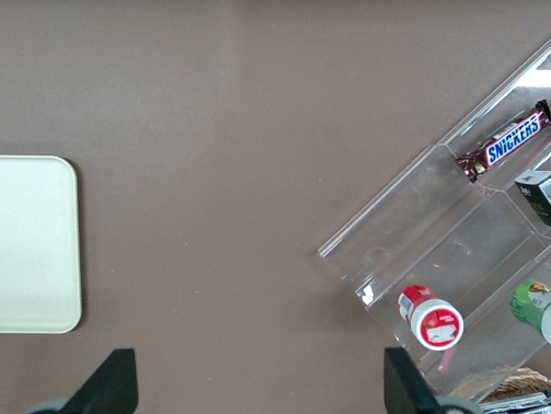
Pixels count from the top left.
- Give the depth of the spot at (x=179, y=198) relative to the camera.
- 61.8cm
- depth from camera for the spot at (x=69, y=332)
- 64.4cm
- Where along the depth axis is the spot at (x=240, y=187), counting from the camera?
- 61.3cm
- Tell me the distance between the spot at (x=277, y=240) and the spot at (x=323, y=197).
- 8.9cm
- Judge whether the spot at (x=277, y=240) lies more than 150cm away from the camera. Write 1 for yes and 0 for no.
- 0
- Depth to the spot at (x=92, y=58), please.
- 60.3cm
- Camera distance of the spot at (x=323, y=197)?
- 61.2cm
